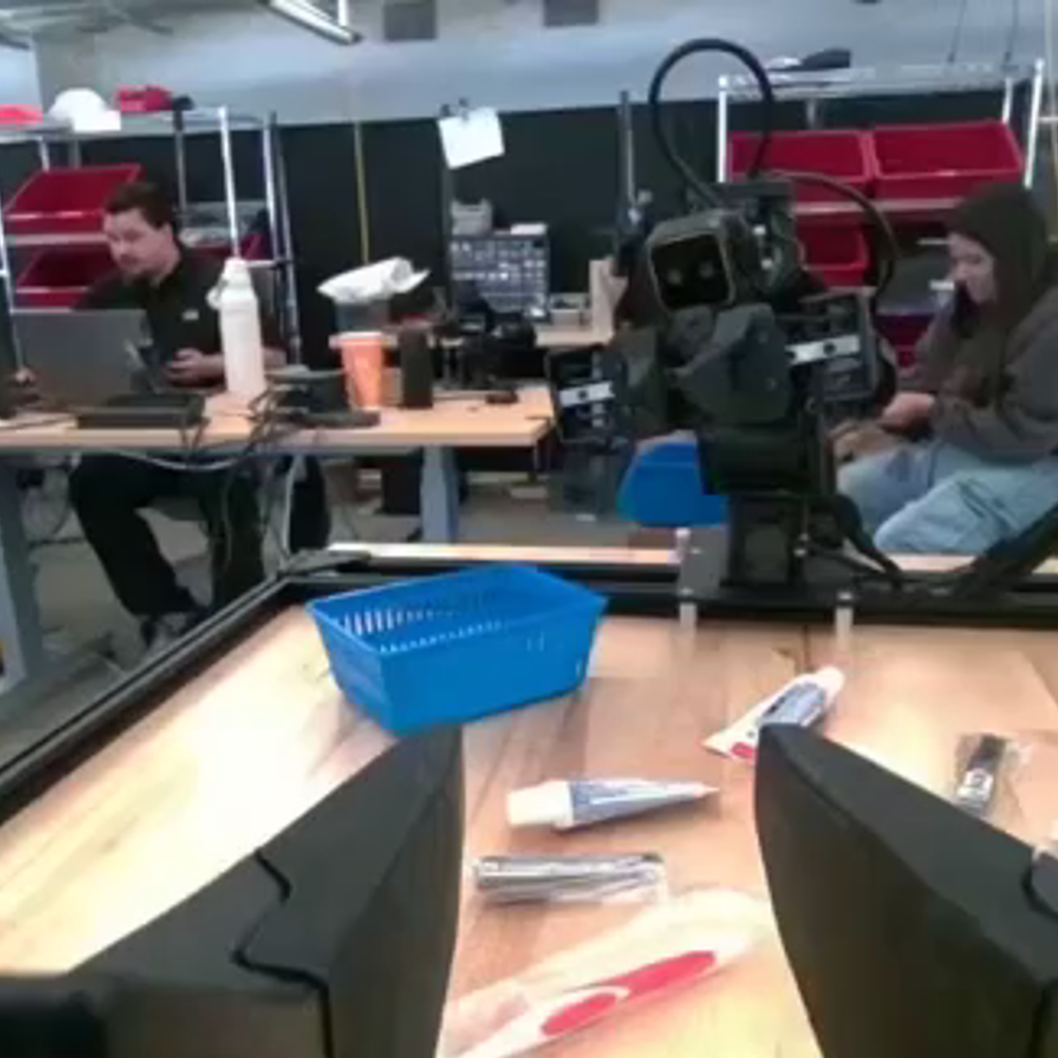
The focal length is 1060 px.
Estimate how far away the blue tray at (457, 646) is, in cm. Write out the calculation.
Actual span ≈ 15.9 cm
Opposite edges: (333, 672), (598, 619)
Span in the image = √((598 - 333)² + (672 - 619)²) = 270 px
Distance from the camera = focal length · actual span / span in the image = 1060 · 15.9 / 270 = 62.4 cm
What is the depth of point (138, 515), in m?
3.101
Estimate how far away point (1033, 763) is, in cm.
53.4
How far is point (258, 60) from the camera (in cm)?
471.3
